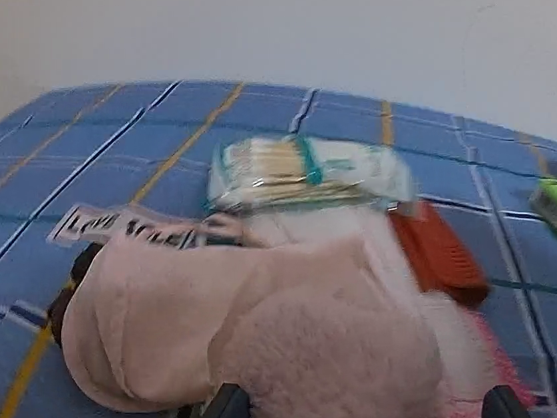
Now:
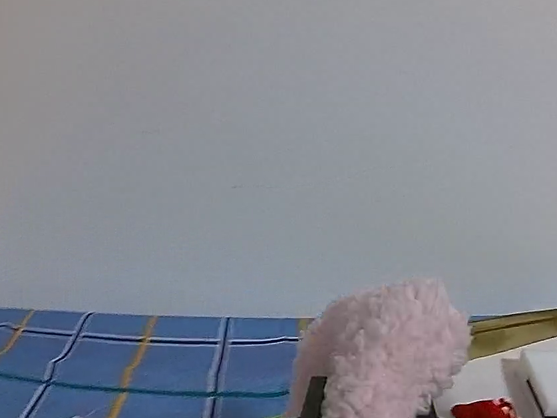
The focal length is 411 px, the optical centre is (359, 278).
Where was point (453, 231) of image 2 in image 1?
out of view
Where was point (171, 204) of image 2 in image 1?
[434, 3]
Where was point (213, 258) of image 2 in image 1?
[460, 58]
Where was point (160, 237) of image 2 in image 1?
[415, 29]
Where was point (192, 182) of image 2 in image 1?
out of view
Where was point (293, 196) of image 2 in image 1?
[539, 25]
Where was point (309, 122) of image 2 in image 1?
out of view
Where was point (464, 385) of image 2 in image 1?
out of view
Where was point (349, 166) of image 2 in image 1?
out of view
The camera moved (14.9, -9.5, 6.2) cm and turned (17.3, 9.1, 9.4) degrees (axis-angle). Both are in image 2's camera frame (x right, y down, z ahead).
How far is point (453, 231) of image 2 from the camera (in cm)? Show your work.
Match in image 1: out of view, so can't triangulate
Depth by eye ≈ 39.4 cm
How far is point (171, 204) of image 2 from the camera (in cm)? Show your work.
Match in image 1: (434, 3)
Lens distortion: too large to triangulate
Depth by eye ≈ 34.1 cm
